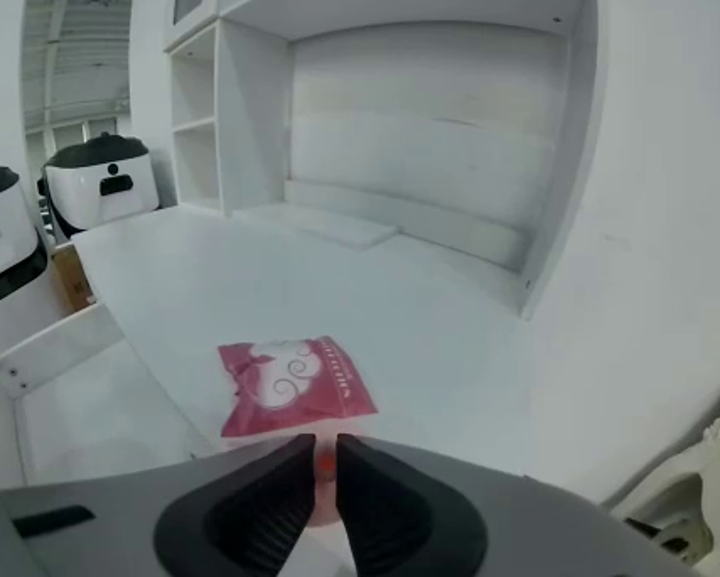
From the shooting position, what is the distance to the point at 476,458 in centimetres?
16.2

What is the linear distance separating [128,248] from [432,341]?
57.4 centimetres

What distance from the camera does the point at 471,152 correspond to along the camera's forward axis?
1.661ft

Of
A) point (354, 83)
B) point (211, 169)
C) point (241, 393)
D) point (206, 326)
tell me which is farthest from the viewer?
point (211, 169)

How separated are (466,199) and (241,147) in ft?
1.870

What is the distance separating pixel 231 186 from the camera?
1.983ft

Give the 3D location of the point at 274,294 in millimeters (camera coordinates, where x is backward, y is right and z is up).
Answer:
(-315, -110, -7)

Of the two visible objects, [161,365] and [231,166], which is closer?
[161,365]

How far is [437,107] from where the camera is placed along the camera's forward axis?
0.502 m

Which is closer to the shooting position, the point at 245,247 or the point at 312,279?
the point at 312,279

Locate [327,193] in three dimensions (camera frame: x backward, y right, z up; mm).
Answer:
(-703, -87, 273)

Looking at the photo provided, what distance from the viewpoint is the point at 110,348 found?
12.57 inches

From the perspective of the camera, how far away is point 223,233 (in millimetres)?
496

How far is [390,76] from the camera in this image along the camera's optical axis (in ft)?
1.703

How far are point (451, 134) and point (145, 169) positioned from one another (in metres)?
1.387

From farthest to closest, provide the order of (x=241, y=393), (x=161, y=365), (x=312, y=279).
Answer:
(x=312, y=279) → (x=161, y=365) → (x=241, y=393)

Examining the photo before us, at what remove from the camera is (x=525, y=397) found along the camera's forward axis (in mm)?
222

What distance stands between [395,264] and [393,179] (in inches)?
10.83

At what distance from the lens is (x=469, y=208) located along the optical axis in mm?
549

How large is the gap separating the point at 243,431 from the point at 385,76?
0.726 meters

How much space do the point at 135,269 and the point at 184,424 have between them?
0.873ft

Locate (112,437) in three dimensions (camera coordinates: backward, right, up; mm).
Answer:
(-202, -313, -189)

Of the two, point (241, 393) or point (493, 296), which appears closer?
point (241, 393)
